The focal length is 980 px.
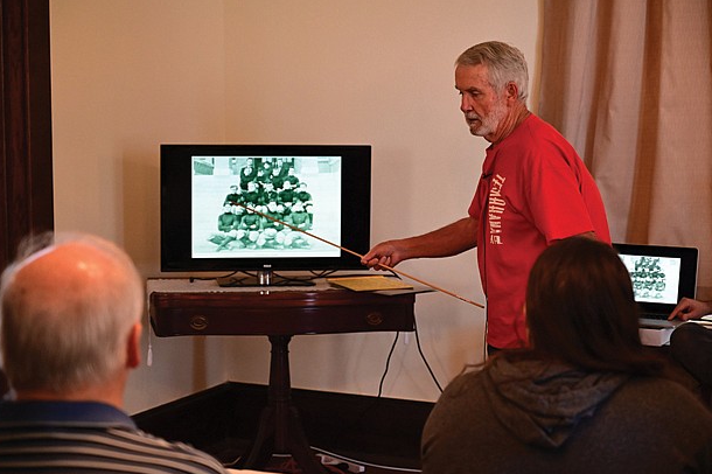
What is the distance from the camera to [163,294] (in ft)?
11.2

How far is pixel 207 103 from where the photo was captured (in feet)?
14.3

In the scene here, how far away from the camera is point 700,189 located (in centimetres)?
354

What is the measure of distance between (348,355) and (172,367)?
0.76 meters

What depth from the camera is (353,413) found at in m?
4.30

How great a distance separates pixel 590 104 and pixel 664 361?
2211 millimetres

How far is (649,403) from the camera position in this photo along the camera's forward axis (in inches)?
63.1

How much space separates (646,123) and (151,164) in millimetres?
1963

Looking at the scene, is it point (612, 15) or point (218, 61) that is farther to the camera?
point (218, 61)

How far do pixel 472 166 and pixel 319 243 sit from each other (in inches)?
29.7

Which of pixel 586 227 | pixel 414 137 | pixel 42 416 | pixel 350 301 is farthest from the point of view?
pixel 414 137

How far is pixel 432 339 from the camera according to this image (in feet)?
13.6

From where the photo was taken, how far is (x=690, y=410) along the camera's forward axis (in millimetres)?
1614

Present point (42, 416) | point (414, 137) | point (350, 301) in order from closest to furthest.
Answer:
point (42, 416) < point (350, 301) < point (414, 137)

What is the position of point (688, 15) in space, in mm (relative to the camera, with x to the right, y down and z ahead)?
(1193, -795, 3515)

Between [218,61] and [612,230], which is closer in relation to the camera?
[612,230]

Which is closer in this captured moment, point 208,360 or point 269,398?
point 269,398

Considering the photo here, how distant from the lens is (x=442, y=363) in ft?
13.6

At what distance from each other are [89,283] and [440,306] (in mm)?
2924

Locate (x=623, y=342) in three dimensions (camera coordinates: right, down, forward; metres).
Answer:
(0.45, 0.18, 1.65)

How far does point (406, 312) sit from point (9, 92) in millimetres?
1549

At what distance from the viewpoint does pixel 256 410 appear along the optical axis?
4469 mm

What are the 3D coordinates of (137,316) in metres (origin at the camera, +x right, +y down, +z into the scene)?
(-0.31, 0.11, 1.39)
